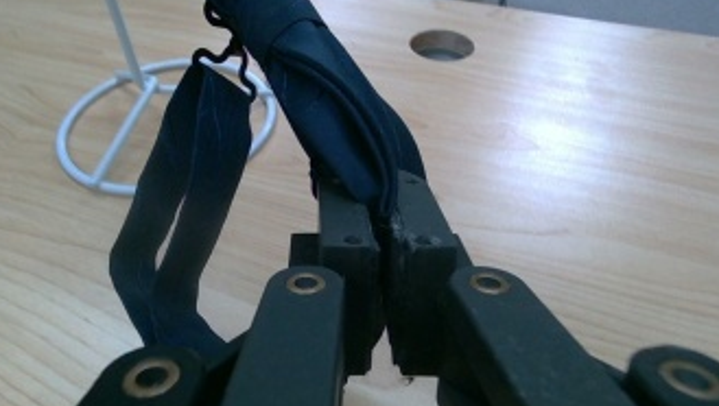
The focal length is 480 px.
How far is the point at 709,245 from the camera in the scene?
240 millimetres

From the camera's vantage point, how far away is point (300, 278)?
0.242 feet

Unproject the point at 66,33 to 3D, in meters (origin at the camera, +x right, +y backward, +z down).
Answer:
(-0.245, -0.376, -0.142)

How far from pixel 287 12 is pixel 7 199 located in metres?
0.24

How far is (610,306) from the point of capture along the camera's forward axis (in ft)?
0.71

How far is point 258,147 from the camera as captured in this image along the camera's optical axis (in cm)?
27.8

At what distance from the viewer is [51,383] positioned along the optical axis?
184 mm

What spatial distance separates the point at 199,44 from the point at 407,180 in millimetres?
312

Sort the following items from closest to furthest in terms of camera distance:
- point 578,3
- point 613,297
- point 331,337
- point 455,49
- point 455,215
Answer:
point 331,337 → point 613,297 → point 455,215 → point 455,49 → point 578,3

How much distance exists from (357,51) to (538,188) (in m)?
0.17

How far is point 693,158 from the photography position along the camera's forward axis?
0.28 metres

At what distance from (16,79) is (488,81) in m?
0.34

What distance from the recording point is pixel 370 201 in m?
0.10

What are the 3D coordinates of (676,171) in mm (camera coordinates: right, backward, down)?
(176, -274, -18)

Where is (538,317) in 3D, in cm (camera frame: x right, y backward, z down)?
(2.4, -6.6, 1.5)

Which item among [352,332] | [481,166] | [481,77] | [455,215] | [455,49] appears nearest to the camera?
[352,332]

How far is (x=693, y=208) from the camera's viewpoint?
255 millimetres

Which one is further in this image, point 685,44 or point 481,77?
point 685,44

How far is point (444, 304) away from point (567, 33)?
0.37 m

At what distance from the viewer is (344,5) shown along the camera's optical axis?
409 millimetres

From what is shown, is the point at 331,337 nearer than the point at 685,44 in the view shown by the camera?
Yes

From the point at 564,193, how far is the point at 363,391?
0.502 ft

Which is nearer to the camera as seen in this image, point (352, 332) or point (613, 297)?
point (352, 332)
